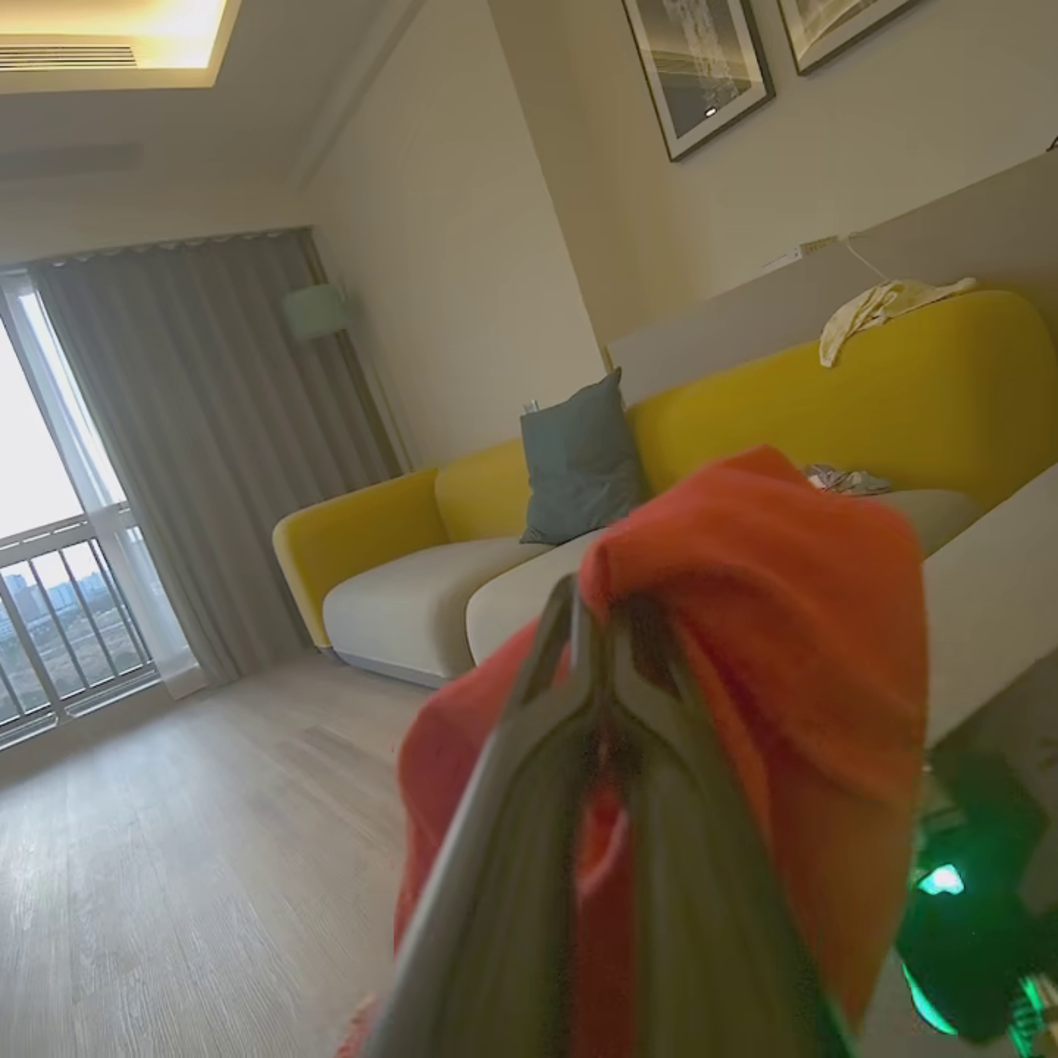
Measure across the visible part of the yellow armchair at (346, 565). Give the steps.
Real size ≈ 61.9 cm
Endpoints: (289, 588), (442, 527)
Size in the image = √((442 - 289)² + (588 - 527)²) = 165 px
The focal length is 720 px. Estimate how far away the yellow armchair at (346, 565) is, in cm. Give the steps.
Depth = focal length × real size / size in the image = 720 × 61.9 / 165 = 270.1 cm
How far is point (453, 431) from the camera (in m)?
3.226
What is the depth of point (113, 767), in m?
2.515
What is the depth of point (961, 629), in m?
0.680
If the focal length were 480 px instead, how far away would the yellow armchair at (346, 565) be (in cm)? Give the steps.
Depth = focal length × real size / size in the image = 480 × 61.9 / 165 = 180.1 cm
